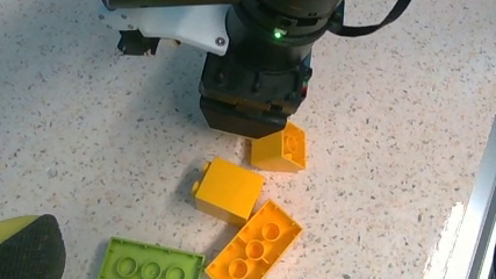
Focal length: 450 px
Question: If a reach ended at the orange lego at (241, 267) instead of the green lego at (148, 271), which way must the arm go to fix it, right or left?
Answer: left

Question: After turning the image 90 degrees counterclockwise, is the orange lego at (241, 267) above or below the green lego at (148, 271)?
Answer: above

